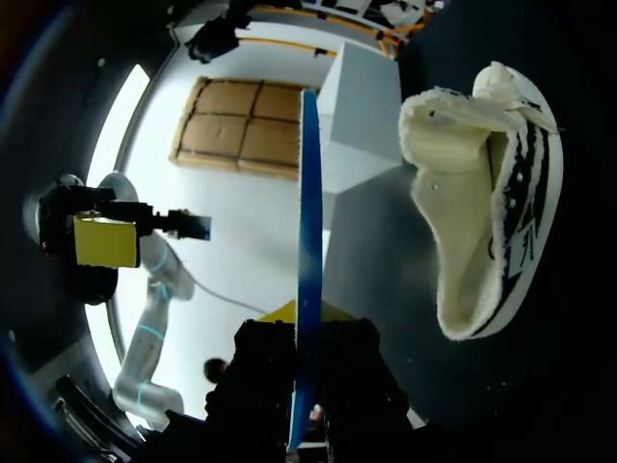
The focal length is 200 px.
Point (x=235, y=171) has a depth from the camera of 4.7 ft.
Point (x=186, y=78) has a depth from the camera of 4.4 ft.
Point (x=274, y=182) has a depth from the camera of 4.8 ft.
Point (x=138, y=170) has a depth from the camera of 4.2 ft.
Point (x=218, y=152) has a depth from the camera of 4.3 ft.
